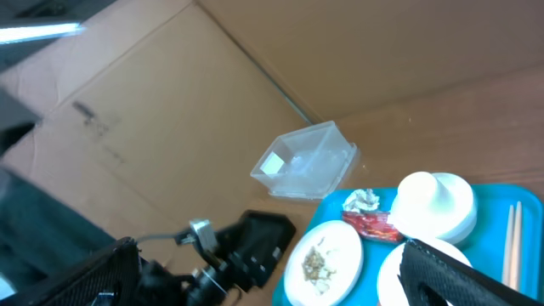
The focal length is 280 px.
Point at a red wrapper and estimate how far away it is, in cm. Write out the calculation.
Pixel: (369, 223)
Edges: (373, 212), (373, 239)
Apparent size = 239 - 212 = 27 px
True size ~ 5.2 cm
Depth = focal length * true size / apparent size = 280 * 5.2 / 27 = 53.9 cm
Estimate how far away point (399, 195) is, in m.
0.42
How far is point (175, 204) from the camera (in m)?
0.92
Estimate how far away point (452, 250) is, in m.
0.35
